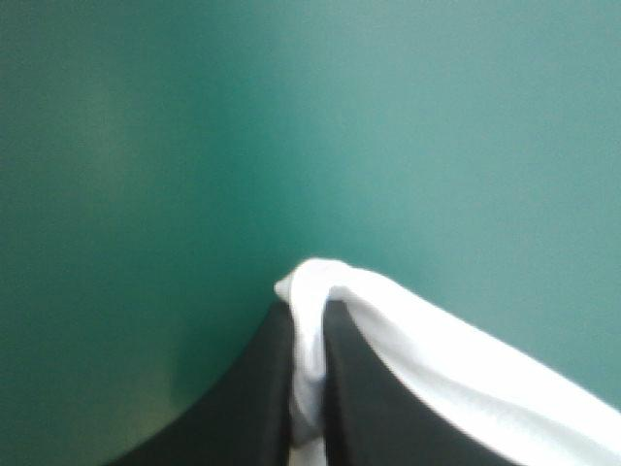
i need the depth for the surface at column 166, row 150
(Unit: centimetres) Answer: 14.1 cm
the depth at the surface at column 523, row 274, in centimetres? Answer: 12.4 cm
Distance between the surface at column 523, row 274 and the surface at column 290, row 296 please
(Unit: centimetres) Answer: 6.0 cm
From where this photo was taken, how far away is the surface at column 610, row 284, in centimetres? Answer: 12.1 cm
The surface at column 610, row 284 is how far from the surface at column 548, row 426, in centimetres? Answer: 3.9 cm
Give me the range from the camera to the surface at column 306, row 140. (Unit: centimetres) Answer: 13.6 cm
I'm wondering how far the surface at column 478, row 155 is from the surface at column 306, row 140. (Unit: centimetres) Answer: 4.7 cm
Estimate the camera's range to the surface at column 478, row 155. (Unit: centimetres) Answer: 13.0 cm
